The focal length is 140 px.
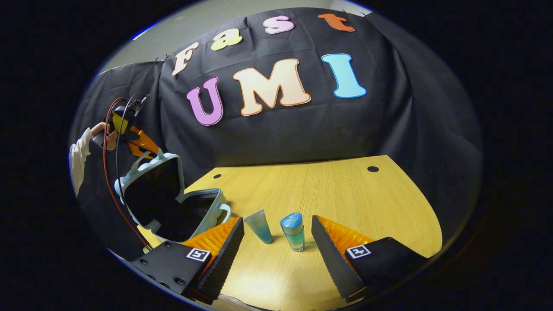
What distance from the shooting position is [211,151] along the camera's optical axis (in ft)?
2.844

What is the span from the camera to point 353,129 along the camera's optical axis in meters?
0.607

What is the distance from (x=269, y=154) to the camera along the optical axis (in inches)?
30.60

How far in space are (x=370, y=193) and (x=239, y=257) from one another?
1.573 feet

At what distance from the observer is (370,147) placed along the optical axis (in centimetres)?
62.4

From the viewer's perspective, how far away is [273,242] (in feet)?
1.029

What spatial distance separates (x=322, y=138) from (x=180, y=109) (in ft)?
3.289

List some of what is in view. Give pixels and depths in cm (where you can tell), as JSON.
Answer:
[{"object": "teal tube", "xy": [259, 224], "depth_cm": 27.4}, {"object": "suitcase", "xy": [173, 203]}, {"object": "yellow wooden table", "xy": [345, 194], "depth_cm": 44.6}, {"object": "black cable", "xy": [116, 149]}, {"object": "blue cap", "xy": [293, 231], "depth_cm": 21.0}]

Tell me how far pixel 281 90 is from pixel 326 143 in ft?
1.229

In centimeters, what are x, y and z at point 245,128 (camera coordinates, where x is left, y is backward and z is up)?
(17.4, -73.1, 19.3)

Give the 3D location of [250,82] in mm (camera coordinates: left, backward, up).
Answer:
(137, -613, 457)

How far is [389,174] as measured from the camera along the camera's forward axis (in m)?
0.460

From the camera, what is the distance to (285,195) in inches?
20.52

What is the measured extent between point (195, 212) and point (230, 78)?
2.551 feet

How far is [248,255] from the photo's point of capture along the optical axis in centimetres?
27.9

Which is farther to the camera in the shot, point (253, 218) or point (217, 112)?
point (217, 112)

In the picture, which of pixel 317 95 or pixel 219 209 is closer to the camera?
pixel 219 209

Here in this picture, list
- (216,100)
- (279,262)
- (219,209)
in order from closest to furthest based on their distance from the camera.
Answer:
1. (279,262)
2. (219,209)
3. (216,100)
